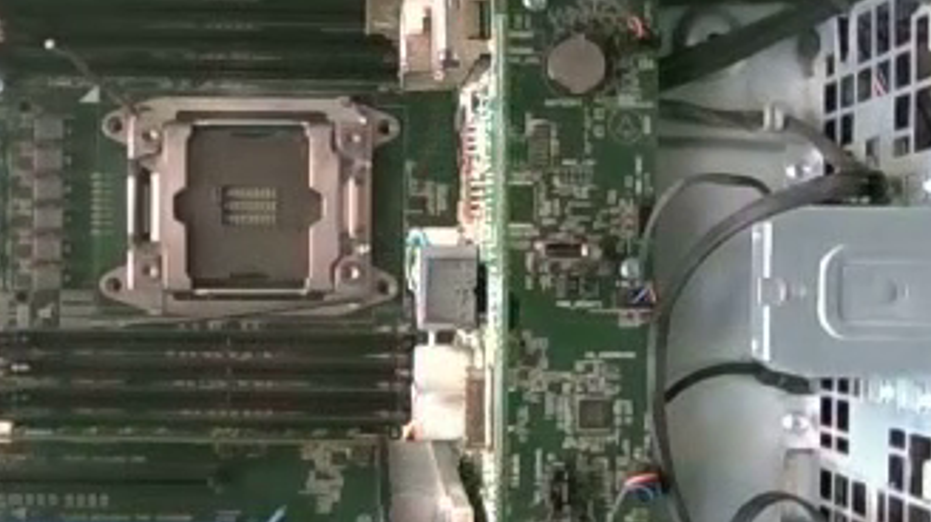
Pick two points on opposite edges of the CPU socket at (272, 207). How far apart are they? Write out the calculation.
Actual span ≈ 8.3 cm
Edges: (129, 207), (370, 207)
Span in the image = 370 − 129 = 241 px
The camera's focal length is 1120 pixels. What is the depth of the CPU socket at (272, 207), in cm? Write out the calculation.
Depth = focal length × actual span / span in the image = 1120 × 8.3 / 241 = 38.6 cm
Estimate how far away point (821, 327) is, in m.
0.317
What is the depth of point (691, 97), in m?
0.411
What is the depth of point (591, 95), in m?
0.395
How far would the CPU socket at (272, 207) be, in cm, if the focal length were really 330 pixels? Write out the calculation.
Depth = focal length × actual span / span in the image = 330 × 8.3 / 241 = 11.4 cm
